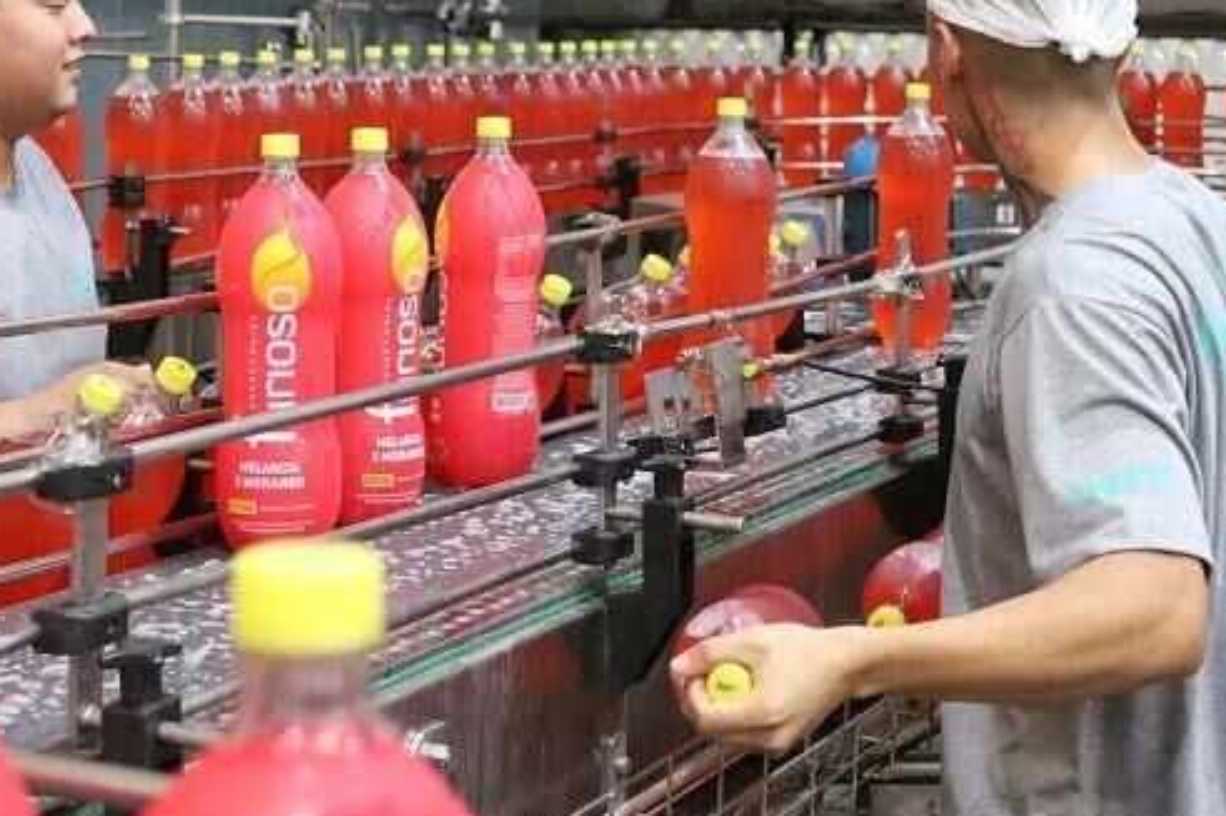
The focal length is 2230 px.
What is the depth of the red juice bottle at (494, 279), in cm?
193.6
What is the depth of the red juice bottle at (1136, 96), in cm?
561.3
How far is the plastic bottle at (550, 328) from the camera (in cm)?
228.5
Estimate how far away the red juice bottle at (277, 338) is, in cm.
169.9
